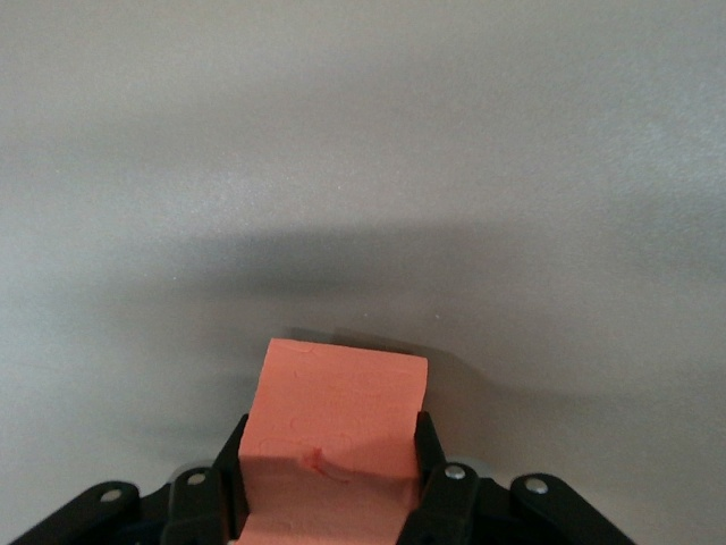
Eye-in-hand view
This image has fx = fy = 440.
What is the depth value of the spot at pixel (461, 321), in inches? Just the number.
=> 7.1
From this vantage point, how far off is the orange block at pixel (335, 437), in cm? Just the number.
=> 14.0
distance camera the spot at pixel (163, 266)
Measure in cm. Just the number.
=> 22.8
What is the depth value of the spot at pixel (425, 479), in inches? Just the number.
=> 4.8
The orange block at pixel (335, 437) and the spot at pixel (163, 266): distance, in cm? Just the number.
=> 14.2
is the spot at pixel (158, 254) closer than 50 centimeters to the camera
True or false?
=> True.
